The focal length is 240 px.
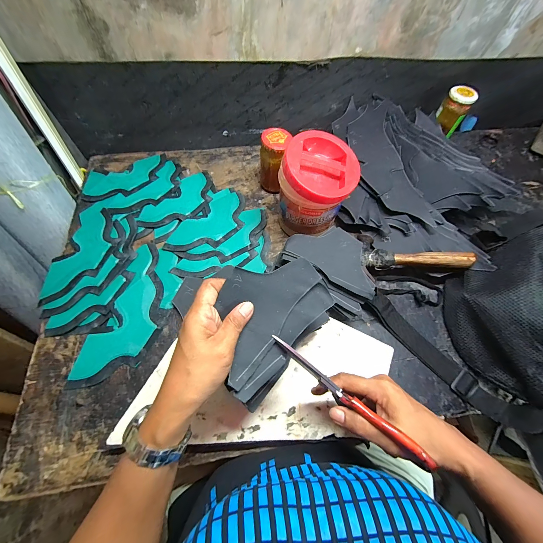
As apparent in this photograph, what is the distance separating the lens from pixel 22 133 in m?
0.390

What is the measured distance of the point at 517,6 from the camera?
0.479 m

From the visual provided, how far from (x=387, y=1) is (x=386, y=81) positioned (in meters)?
0.129

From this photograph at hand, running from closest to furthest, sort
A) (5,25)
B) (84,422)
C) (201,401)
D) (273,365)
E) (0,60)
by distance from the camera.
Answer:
(201,401) → (273,365) → (84,422) → (0,60) → (5,25)

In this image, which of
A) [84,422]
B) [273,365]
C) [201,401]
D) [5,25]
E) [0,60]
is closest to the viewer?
[201,401]

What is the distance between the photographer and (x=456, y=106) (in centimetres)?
56.1

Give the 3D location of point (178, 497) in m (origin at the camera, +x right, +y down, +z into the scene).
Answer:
(-0.140, 0.338, 0.366)

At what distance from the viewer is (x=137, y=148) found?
0.641 meters

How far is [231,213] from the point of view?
49.3cm

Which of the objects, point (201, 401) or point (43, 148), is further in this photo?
point (43, 148)

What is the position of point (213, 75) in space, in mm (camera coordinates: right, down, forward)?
(-122, -410, 511)

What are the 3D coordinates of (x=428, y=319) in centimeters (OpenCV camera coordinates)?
(27.1, 8.4, 42.2)

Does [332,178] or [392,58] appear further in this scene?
[392,58]

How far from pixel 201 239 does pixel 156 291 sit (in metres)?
0.122

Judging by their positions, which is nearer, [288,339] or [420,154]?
[288,339]

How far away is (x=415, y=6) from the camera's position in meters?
0.464

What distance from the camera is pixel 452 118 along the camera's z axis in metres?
0.581

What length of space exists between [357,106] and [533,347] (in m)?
0.590

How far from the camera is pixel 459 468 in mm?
226

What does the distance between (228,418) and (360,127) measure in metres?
0.632

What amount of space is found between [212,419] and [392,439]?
213mm

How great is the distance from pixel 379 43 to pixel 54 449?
2.899ft

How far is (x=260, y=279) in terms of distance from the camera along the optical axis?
26.7 centimetres
